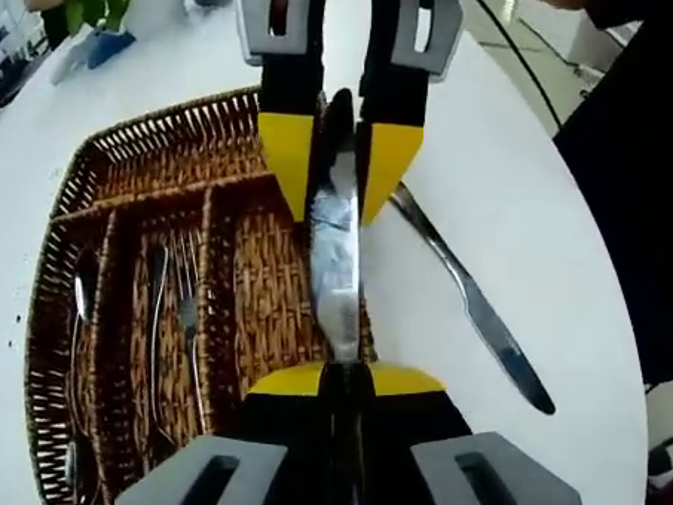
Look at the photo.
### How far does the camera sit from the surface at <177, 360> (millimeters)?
Looks like 182 mm.

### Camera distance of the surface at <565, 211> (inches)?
It's about 8.9 in away.

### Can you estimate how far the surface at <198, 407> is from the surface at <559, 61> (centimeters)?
My estimate is 270.6 cm.

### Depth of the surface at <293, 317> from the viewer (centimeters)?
I'd estimate 19.7 cm.

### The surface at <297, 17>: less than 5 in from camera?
yes

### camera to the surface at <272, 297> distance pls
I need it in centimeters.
20.3 cm, roughly.

